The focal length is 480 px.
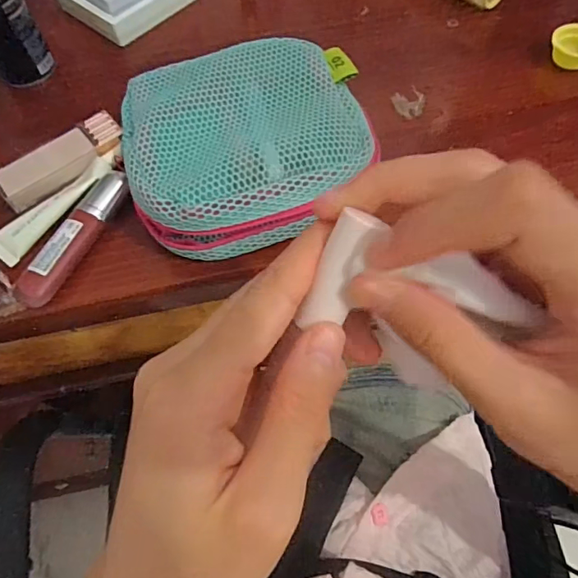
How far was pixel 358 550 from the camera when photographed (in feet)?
1.16

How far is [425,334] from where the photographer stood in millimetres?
136

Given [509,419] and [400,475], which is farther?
[400,475]

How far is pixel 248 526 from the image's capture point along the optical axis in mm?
128

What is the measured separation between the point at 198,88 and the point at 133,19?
154 millimetres

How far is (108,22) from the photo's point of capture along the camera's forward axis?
1.283 feet

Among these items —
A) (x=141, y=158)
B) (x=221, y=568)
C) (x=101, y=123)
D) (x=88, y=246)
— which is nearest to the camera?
(x=221, y=568)

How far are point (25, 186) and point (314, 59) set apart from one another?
210 millimetres

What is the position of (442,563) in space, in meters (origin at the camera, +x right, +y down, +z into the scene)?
(0.114, 0.204, 0.356)

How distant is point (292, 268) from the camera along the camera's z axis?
14.3cm

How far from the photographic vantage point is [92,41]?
41.9cm

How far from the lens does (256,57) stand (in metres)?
0.32

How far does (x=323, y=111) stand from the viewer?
0.30 m

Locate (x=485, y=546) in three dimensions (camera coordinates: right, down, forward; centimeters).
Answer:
(15.2, 19.9, 37.1)

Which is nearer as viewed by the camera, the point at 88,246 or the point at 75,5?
the point at 88,246

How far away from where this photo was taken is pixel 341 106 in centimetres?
30.2

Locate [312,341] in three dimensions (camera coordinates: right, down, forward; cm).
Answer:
(0.7, 1.6, 14.3)

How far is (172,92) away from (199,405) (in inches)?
9.40

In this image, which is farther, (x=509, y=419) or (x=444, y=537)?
(x=444, y=537)

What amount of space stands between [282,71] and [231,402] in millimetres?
253

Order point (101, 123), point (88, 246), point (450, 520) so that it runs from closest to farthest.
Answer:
point (88, 246) → point (101, 123) → point (450, 520)

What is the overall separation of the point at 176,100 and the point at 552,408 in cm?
26.6

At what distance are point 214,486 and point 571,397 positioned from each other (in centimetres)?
10.0
